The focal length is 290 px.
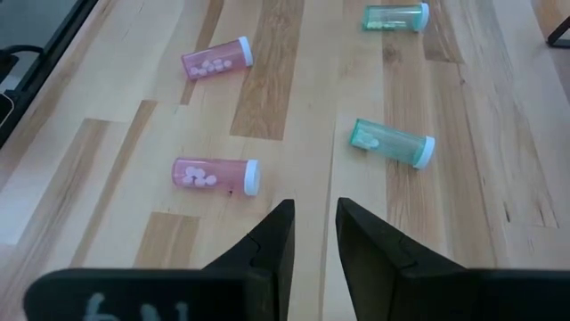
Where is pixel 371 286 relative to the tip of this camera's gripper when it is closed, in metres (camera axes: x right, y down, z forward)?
(0.010, 0.012, -0.039)

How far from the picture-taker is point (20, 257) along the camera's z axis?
0.199m

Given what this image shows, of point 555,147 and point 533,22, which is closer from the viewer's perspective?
point 555,147

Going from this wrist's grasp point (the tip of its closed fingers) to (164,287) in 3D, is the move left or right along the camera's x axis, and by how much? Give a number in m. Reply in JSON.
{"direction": "left", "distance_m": 0.026}

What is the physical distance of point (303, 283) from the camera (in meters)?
0.194

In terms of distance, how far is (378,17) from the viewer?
0.984ft

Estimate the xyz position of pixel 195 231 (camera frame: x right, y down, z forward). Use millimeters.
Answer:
(-68, 50, 209)

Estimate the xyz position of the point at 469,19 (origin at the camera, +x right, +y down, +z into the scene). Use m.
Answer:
(0.202, -0.160, 0.318)

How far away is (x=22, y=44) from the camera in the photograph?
279 mm

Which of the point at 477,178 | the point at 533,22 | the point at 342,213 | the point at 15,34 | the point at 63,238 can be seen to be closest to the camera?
the point at 342,213

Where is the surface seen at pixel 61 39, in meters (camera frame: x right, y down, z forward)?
(-0.235, -0.128, 0.295)

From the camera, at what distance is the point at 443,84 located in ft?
0.901

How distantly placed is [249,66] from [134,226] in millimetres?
174

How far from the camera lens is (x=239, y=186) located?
21.7 cm

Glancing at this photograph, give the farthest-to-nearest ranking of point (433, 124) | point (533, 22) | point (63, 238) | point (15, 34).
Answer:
point (533, 22) → point (15, 34) → point (433, 124) → point (63, 238)

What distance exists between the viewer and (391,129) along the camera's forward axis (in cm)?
23.0

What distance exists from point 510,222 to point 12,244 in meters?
0.363

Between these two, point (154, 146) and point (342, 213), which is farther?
point (154, 146)

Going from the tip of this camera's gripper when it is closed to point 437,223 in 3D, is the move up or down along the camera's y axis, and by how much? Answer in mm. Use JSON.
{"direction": "down", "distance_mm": 27}

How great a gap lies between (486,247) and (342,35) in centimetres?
23.4

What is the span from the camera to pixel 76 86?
26.8 centimetres

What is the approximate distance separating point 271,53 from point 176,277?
0.929 feet

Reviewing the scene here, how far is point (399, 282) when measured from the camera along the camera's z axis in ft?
0.184

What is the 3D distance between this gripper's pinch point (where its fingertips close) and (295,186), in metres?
0.117

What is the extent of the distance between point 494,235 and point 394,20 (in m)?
0.226

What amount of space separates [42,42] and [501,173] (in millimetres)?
447
